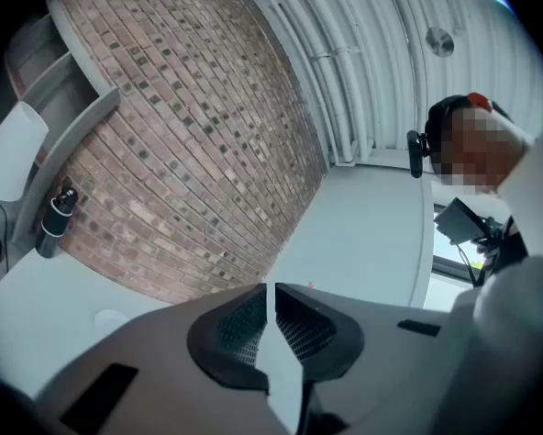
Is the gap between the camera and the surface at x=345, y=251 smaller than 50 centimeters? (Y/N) N.
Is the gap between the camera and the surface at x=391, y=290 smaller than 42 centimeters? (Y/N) N.
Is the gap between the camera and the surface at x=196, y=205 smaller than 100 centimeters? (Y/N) Y.
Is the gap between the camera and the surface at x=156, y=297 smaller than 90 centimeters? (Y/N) Y.
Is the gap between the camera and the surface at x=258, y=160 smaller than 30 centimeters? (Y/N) N.
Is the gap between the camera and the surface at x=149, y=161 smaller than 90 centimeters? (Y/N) Y.
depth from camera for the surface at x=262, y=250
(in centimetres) Around 101 centimeters.
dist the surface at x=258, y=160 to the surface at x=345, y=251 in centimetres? Around 93 centimeters.
